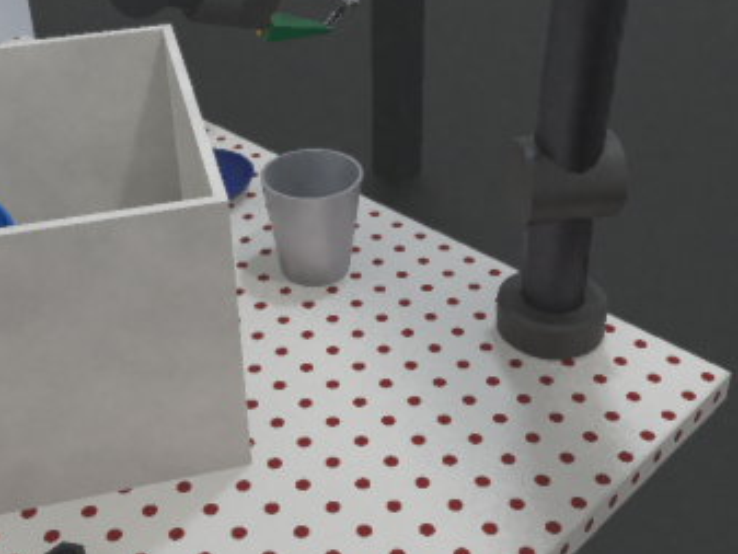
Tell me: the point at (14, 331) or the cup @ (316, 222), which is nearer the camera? The point at (14, 331)
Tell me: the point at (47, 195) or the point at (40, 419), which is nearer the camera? The point at (40, 419)
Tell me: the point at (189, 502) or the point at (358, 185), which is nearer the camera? The point at (189, 502)
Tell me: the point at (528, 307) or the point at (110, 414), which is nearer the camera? The point at (110, 414)
